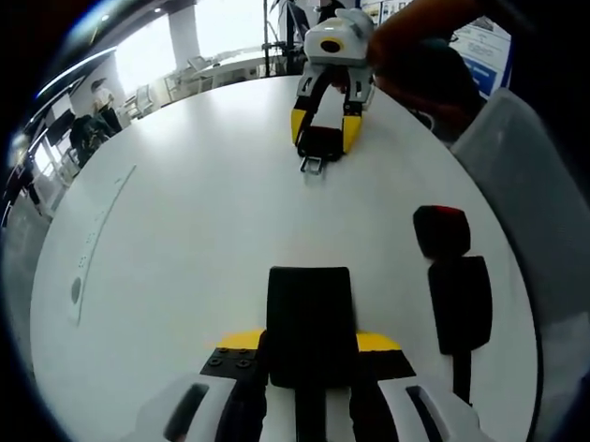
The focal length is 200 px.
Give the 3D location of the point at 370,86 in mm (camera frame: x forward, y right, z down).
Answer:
(196, 91, -173)

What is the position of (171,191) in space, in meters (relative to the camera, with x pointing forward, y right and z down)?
(0.219, -0.159, -0.041)

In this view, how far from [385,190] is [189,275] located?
0.688 feet

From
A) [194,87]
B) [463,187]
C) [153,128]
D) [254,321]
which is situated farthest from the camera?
[194,87]

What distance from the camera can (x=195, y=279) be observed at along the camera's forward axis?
149 millimetres

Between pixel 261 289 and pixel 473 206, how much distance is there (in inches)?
10.57

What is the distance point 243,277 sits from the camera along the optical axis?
0.488ft

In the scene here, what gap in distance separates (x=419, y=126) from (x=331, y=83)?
0.620ft

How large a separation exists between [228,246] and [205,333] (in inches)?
3.03

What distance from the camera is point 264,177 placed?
21.5 centimetres

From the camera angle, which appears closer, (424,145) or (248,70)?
(424,145)

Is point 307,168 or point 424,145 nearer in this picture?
point 307,168

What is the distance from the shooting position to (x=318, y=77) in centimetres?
21.3

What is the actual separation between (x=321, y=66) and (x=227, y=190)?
0.207m

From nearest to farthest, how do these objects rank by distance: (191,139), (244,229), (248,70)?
(244,229) < (191,139) < (248,70)

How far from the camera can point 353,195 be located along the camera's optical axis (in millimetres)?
192

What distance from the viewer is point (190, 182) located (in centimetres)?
22.4

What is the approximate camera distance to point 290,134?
269 millimetres

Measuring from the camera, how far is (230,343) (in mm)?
83

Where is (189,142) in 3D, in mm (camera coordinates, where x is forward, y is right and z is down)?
(292, -184, -139)

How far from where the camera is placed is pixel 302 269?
0.109 metres

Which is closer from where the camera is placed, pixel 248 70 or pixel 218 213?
pixel 218 213

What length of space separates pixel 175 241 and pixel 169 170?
13.9cm
